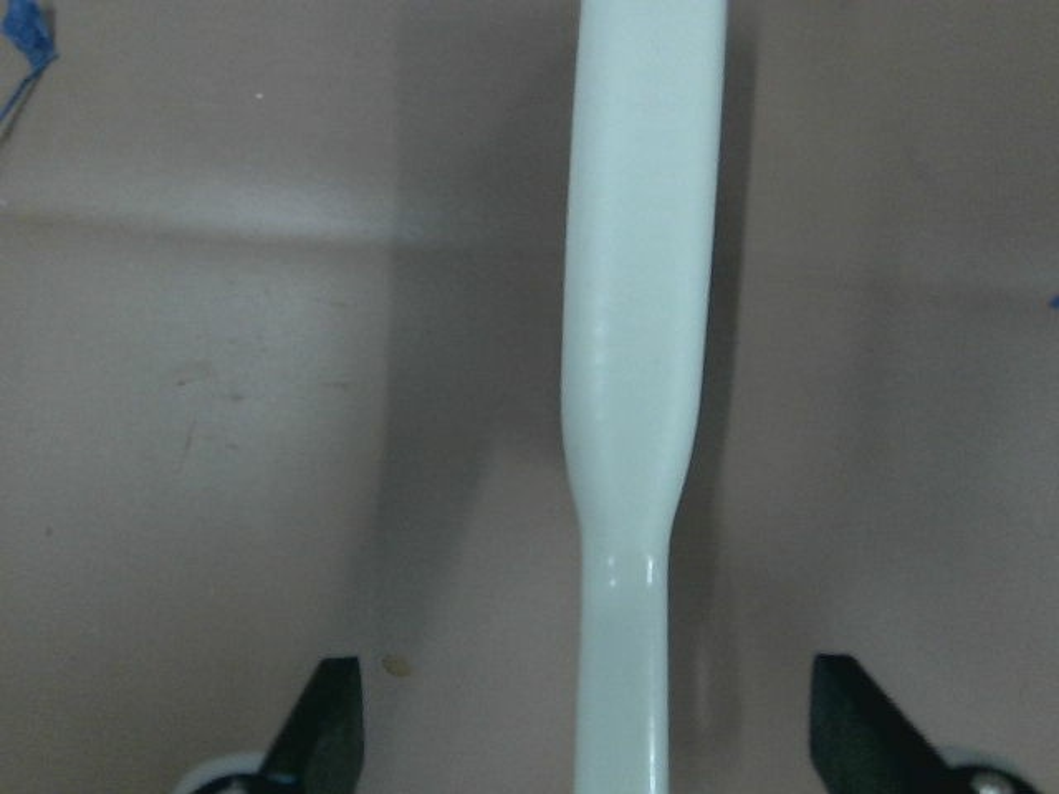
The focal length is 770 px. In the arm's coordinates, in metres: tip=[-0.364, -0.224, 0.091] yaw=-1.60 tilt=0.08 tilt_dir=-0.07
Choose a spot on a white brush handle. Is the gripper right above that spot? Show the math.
White brush handle: at (649, 53)
Going straight down, the gripper lands at: (580, 604)
Offset right in the image ≈ 0.021 m
Offset up in the image ≈ 0.147 m
Image right, in the arm's axes = (cos(yaw), sin(yaw)) = (cos(-1.60), sin(-1.60)) = (-0.029, -1.000)
Image up, in the arm's axes = (-sin(yaw), cos(yaw)) = (1.000, -0.029)
Move = offset right · image right + offset up · image up = 0.021 · (-0.029, -1.000) + 0.147 · (1.000, -0.029) = (0.146, -0.025) m
Goal = tip + move = (-0.364, -0.224) + (0.146, -0.025) = (-0.218, -0.249) m
Length of the move = √(0.146² + (-0.025)²) = 0.148 m
Lined up (within 0.02 m)? 0.148 ≥ 0.02, so no
